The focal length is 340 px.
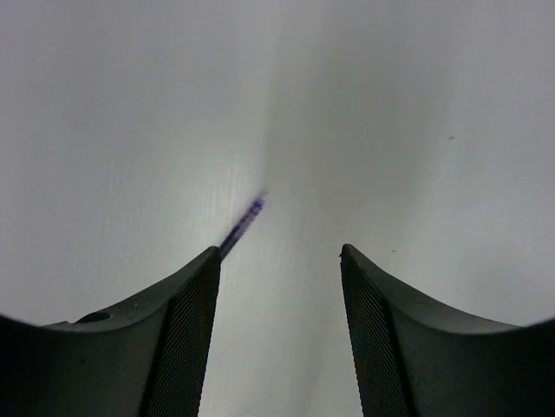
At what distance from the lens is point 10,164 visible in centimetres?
27.6

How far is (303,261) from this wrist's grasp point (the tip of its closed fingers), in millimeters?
152

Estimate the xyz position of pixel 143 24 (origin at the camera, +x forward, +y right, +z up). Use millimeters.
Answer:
(258, -107, 142)

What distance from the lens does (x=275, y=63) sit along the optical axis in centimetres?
26.6

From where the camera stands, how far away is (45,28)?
257 millimetres

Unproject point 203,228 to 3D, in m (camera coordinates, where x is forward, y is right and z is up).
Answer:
(0.290, -0.067, -0.016)

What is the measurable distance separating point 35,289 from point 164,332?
29.0 cm

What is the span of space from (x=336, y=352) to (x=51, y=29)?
35.7 centimetres

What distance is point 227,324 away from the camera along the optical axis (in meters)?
0.31

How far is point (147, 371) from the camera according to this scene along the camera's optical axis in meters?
0.07

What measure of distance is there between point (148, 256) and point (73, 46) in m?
0.18

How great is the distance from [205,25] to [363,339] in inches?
9.96

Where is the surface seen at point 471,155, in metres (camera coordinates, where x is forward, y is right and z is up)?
(0.283, 0.159, 0.046)

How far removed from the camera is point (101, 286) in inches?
11.72

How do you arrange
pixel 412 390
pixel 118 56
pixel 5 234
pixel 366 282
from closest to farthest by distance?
pixel 412 390 < pixel 366 282 < pixel 118 56 < pixel 5 234

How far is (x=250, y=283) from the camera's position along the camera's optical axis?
30.0 cm

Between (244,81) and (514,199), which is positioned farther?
(514,199)

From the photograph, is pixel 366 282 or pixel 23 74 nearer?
pixel 366 282

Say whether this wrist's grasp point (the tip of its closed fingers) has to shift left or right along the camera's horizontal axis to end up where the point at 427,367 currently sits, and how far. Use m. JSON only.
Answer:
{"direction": "right", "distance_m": 0.027}

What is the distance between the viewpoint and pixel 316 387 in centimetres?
32.2

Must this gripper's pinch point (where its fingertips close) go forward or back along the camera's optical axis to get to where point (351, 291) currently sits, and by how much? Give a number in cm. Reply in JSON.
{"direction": "back", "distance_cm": 2.4}

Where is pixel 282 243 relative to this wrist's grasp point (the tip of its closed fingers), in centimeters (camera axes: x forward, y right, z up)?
(14.5, 0.2, -1.0)

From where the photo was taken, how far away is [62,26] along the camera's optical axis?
25.7 cm

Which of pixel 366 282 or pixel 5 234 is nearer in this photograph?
pixel 366 282

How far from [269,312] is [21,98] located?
0.27 metres

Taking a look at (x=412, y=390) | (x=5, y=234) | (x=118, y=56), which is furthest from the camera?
(x=5, y=234)

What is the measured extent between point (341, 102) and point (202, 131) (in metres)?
0.11
